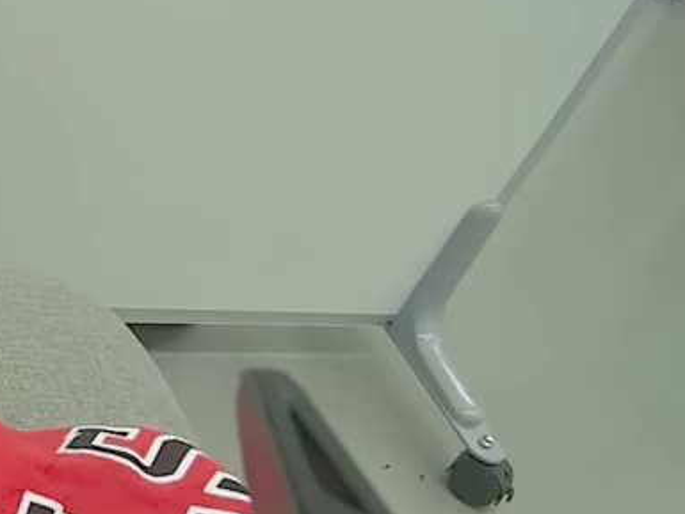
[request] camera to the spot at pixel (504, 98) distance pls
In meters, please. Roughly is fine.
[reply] About 0.88 m
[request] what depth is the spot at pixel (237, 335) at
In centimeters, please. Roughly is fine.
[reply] About 99 cm
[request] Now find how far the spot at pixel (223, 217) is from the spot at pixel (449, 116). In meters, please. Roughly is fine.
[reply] About 0.21 m
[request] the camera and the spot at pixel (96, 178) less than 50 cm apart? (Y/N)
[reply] N
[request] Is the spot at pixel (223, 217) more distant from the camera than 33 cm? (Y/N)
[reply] Y
